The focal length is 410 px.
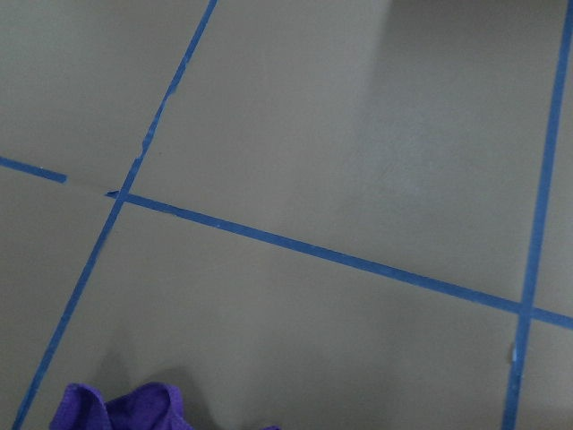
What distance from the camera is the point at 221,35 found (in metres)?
0.491

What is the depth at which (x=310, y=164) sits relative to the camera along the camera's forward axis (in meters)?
0.423

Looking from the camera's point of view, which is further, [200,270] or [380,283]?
[200,270]

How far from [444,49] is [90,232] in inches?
16.62

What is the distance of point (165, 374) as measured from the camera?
0.373 metres

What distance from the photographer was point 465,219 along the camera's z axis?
1.266ft

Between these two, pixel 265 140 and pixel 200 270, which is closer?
pixel 200 270

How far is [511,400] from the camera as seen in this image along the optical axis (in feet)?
1.094

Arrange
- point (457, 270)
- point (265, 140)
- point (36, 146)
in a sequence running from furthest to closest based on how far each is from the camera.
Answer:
point (36, 146) → point (265, 140) → point (457, 270)

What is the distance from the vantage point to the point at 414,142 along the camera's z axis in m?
0.417

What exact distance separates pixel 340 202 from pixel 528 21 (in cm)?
29.0

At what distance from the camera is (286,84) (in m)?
0.458

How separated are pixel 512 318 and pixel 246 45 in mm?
394

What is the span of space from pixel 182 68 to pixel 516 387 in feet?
1.515

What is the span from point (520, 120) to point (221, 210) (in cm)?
31.2

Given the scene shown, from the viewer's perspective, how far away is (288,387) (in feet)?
1.171

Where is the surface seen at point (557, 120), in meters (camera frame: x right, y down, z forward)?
(0.266, -0.092, 0.406)

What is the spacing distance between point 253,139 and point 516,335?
30.7 cm

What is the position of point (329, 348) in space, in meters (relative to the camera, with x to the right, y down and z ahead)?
(0.037, 0.119, 0.363)

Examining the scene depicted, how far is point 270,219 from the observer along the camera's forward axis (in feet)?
1.342

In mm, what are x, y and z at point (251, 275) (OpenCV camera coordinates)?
(-35, 59, 393)

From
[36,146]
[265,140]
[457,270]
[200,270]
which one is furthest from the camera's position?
[36,146]

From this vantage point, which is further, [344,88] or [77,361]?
[344,88]
